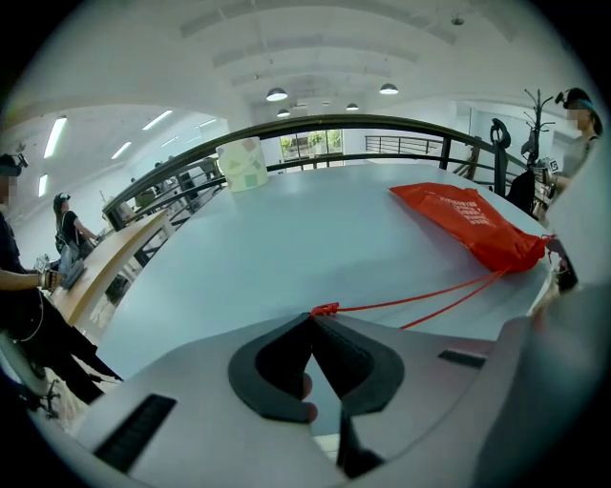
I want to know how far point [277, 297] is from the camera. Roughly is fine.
Point [277, 297] sits about 0.14 metres away.
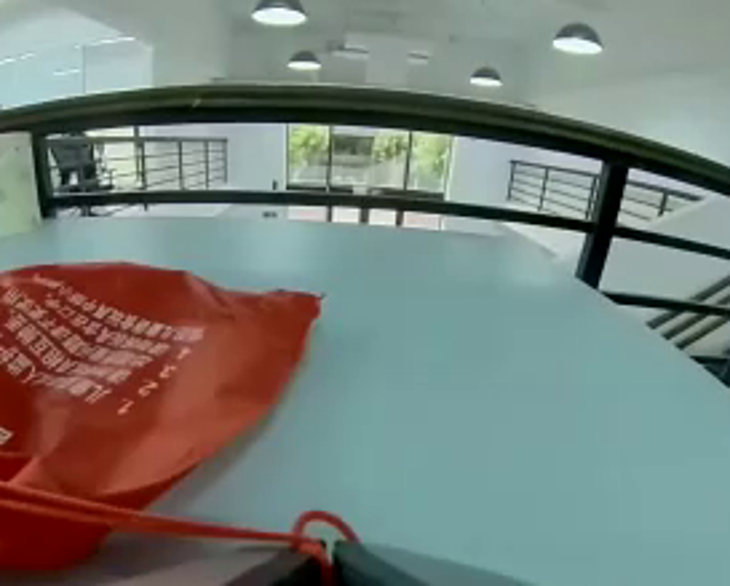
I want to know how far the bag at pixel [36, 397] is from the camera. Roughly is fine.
The bag at pixel [36, 397] sits about 0.16 metres away.
